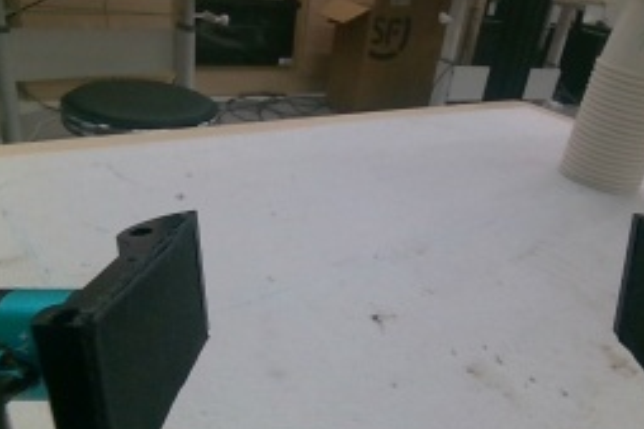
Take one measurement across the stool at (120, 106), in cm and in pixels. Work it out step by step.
Physical size: about 30.3 cm
Edge pixels: (62, 106), (216, 106)
Size in pixels = 216 - 62 = 154 px
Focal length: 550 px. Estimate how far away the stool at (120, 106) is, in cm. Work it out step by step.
Distance = focal length * physical size / size in pixels = 550 * 30.3 / 154 = 108.2 cm
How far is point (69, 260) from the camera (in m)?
0.262
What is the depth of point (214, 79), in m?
2.687
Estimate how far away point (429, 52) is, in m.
2.695
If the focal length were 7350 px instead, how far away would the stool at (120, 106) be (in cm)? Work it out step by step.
Distance = focal length * physical size / size in pixels = 7350 * 30.3 / 154 = 1446.1 cm
